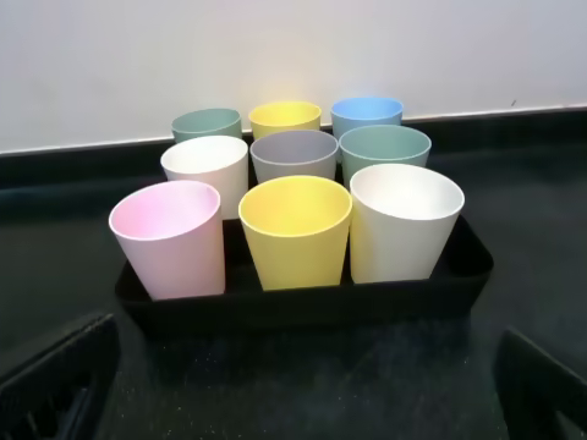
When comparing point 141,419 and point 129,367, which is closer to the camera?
point 141,419

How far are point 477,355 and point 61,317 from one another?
30.8 centimetres

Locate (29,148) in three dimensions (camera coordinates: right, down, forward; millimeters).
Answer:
(-335, -91, 495)

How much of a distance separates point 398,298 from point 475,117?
318 millimetres

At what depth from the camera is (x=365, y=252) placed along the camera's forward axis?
258mm

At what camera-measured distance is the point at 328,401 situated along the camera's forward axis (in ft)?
0.77

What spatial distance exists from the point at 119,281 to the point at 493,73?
1.500ft

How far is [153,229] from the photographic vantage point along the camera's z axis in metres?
0.27

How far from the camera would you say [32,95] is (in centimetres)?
45.9

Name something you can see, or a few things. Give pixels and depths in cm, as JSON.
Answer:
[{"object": "black tray", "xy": [307, 311], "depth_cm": 26.6}]

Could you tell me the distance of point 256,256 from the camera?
253 millimetres

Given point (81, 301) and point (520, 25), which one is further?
point (520, 25)

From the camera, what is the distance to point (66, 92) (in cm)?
45.7

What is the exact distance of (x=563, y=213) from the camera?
38.0 centimetres

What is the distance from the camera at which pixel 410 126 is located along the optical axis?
1.567 feet

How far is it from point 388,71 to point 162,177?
303 mm

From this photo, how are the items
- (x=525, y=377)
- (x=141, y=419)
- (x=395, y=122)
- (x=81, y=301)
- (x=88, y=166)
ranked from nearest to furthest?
(x=525, y=377)
(x=141, y=419)
(x=81, y=301)
(x=395, y=122)
(x=88, y=166)

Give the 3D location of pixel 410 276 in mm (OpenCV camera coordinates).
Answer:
(77, 37, 262)
